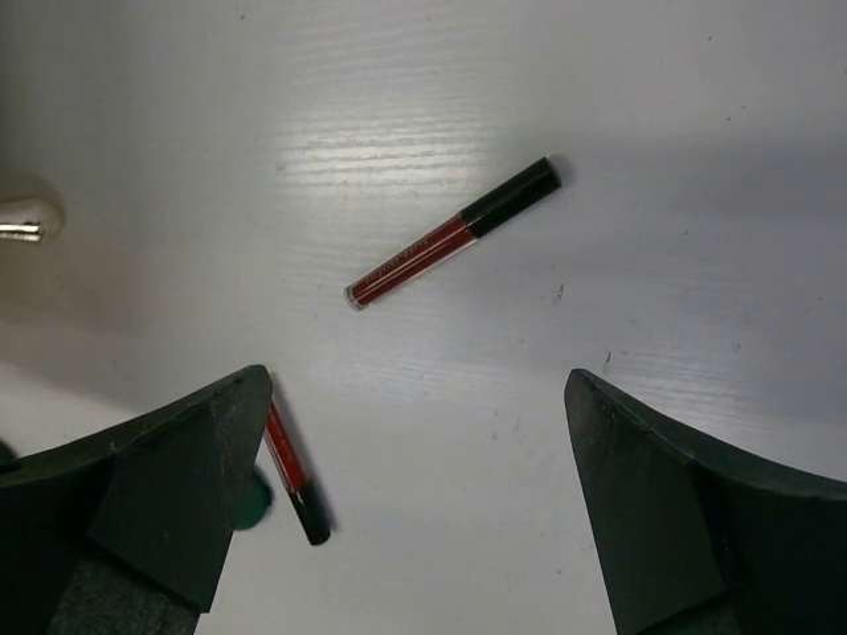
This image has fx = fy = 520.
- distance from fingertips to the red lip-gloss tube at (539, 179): 9 centimeters
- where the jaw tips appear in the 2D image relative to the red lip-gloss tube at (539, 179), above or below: below
